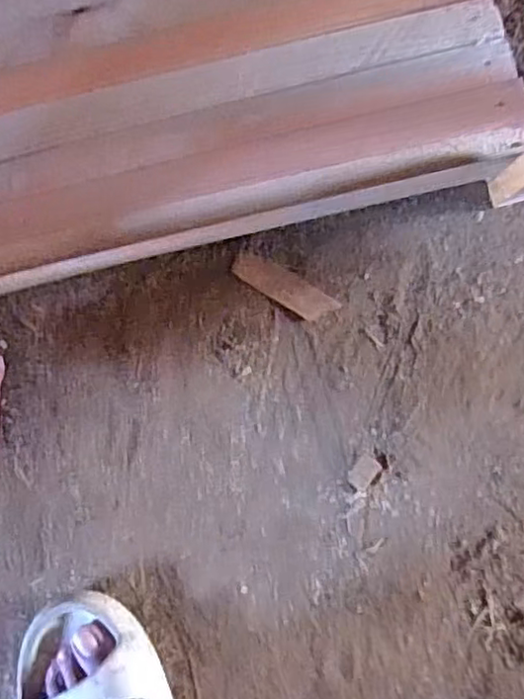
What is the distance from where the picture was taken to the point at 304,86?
0.527m

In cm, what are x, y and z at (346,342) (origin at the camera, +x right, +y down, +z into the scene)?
(7.4, -0.6, 55.8)

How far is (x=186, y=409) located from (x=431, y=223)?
0.888 ft

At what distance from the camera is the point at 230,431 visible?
56.1 centimetres

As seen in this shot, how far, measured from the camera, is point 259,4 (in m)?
0.526

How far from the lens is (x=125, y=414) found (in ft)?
1.829

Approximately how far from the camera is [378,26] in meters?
0.523

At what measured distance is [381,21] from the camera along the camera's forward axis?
0.526 metres

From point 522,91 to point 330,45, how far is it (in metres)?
0.164

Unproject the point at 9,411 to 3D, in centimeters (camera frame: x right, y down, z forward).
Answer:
(-22.5, 5.5, 55.9)

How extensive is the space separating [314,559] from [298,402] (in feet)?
0.441

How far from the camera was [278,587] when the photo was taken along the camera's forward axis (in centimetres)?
55.1

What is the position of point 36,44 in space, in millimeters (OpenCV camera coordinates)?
(-191, -257, 521)

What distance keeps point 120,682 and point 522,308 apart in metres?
0.452

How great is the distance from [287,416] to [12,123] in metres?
0.344

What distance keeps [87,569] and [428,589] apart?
295mm

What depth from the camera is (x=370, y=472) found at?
1.816 ft

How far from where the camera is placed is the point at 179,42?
0.524m
